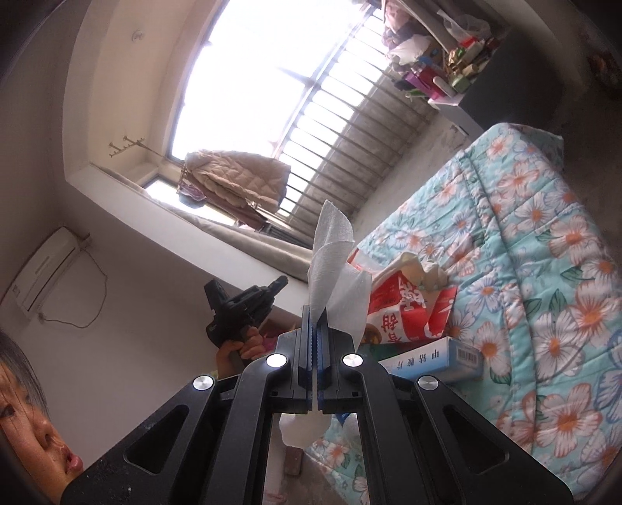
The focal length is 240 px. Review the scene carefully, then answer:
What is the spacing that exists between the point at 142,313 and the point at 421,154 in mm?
2561

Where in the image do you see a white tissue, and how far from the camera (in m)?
(331, 272), 0.120 m

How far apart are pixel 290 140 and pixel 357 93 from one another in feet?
2.58

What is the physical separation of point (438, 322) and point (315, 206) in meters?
2.38

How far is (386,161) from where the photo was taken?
212.3 cm

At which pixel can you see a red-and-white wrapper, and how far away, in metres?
(407, 307), 0.258 metres

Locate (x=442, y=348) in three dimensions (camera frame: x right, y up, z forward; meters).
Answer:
(0.116, -0.087, 0.189)

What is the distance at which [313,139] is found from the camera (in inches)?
82.10

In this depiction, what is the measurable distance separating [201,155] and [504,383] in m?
2.31

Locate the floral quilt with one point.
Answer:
(544,252)

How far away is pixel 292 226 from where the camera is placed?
278.5cm

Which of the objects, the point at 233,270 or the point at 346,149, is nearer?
the point at 233,270

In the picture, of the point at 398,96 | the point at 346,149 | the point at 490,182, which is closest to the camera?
the point at 490,182

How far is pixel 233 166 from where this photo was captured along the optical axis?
1.94 metres

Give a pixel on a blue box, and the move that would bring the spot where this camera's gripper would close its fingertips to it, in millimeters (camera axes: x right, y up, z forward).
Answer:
(435, 355), offset (109, -58, 62)

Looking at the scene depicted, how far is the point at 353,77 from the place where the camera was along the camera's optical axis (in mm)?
1642

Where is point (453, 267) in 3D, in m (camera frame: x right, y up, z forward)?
(0.200, -0.018, 0.313)

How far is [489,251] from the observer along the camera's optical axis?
255mm

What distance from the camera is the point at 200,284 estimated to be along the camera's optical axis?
1369mm

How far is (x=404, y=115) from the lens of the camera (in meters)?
1.80

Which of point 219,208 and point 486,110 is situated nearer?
point 486,110
